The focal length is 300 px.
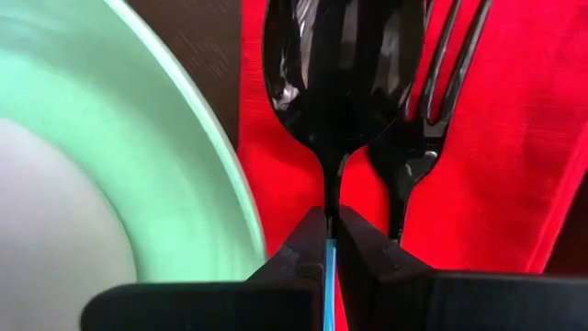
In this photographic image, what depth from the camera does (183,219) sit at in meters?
0.12

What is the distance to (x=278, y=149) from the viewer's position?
0.11 meters

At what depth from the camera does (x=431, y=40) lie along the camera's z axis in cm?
8.8

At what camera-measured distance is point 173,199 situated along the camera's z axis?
122mm

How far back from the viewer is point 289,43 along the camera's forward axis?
85mm

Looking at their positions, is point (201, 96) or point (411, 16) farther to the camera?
point (201, 96)

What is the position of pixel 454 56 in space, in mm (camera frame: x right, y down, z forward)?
(47, -33, 88)

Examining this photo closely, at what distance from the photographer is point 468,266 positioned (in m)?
0.10

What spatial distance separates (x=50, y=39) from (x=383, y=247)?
13.7 centimetres

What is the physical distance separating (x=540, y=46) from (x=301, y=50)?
6.6 cm

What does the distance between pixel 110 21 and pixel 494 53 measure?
125 millimetres

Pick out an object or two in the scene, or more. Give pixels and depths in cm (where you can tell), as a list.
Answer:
- napkin [514,138]: 9.0 cm
- black fork [423,145]: 9.8 cm
- black spoon [340,63]: 8.5 cm
- blue handle [328,250]

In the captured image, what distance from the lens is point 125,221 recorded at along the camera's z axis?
0.13 metres

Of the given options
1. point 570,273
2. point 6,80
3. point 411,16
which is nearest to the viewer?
point 411,16

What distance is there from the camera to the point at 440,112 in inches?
3.70

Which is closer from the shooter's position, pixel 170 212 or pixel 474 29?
pixel 474 29

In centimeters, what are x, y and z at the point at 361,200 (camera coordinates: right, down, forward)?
(2.3, 1.2, 10.7)

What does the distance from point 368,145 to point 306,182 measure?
0.03 m
